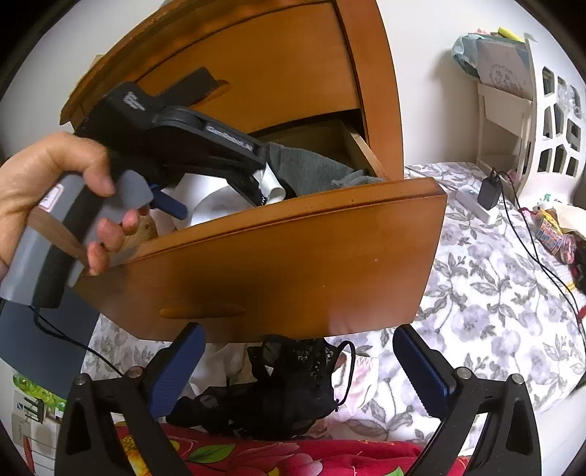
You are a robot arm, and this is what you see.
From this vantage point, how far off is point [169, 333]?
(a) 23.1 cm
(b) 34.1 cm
a
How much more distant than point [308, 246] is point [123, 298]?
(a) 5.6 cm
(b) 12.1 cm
a
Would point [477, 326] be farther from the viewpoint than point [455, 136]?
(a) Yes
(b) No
b
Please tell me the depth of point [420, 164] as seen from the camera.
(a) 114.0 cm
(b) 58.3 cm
b
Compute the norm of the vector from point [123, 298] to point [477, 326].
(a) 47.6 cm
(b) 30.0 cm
a
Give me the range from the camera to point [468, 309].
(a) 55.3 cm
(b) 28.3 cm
b
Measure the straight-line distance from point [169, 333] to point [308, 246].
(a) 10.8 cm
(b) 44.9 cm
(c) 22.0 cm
c
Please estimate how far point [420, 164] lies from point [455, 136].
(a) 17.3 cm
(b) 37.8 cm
a
